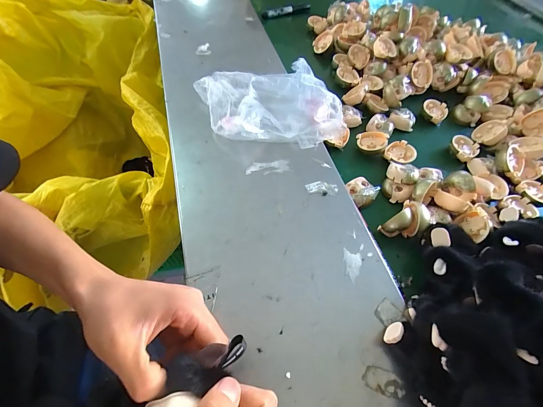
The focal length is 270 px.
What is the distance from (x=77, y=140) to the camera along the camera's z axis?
32.32 inches

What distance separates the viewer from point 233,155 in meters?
0.423

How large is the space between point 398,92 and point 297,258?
1.355ft

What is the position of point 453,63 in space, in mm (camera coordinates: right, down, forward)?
(362, -279, 539)

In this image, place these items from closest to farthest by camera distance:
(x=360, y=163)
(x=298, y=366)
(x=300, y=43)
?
(x=298, y=366)
(x=360, y=163)
(x=300, y=43)

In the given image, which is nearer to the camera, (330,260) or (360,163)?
(330,260)

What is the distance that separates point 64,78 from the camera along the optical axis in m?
0.817

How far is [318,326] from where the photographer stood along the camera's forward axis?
0.978ft

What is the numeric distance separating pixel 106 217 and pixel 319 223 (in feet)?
1.484

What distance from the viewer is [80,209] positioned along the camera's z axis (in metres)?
0.537

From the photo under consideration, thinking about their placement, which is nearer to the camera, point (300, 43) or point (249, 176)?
point (249, 176)

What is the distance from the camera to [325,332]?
29.5cm

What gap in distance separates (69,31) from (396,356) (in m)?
1.140

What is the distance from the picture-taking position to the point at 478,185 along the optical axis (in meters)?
0.396

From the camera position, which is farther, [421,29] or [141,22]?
[141,22]

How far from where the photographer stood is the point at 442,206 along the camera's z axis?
0.394 m

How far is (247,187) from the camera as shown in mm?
392

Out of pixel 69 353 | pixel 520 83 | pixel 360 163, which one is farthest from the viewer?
pixel 520 83

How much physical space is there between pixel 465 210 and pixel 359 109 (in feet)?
0.846

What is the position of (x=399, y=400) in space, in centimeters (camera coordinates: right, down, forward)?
(12.6, 19.3, 26.7)

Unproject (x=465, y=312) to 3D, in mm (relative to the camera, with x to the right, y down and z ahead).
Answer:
(171, 96, 239)

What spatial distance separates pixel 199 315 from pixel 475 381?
22.7 cm

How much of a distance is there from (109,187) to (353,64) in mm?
560
